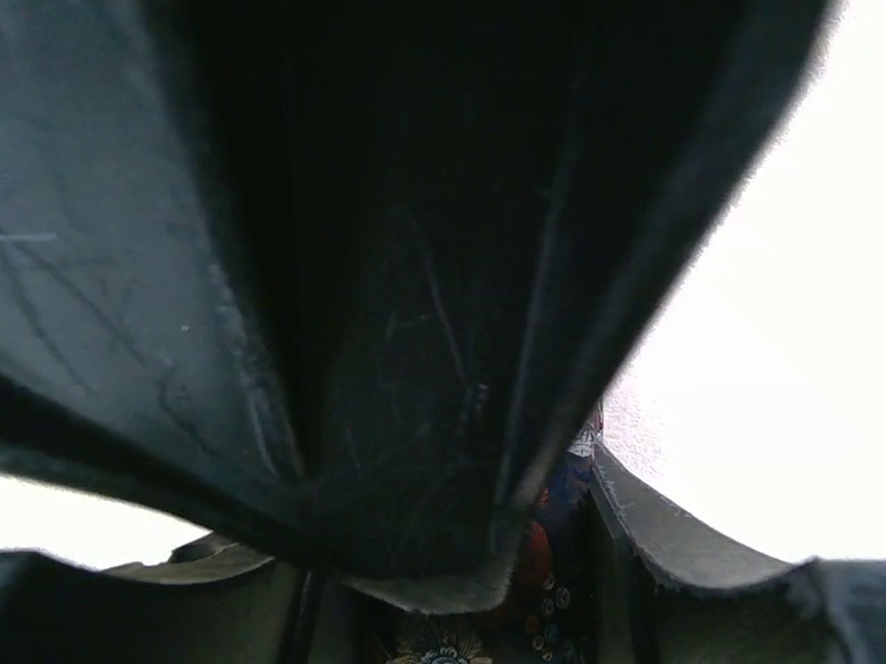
**In this picture, the fabric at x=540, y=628 is left of the gripper or right?**
right

